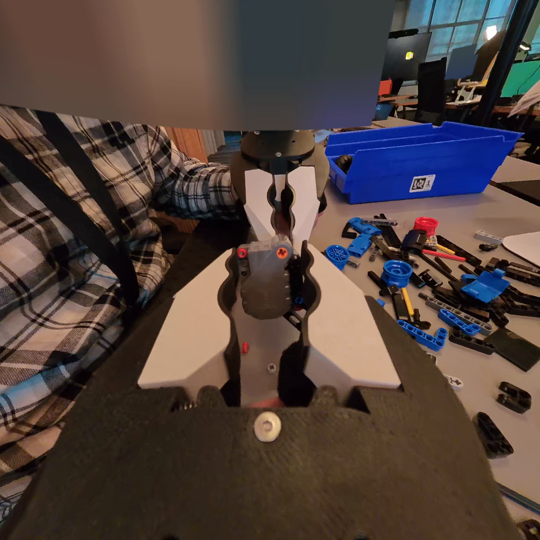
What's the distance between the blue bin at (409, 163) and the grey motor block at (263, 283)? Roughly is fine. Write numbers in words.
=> four hundred twenty-three millimetres
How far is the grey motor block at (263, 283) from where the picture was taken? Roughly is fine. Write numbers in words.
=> one hundred thirty-five millimetres
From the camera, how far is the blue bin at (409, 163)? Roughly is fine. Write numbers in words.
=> four hundred eight millimetres
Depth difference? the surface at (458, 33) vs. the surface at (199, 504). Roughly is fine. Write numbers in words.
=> four thousand eight hundred twenty-nine millimetres
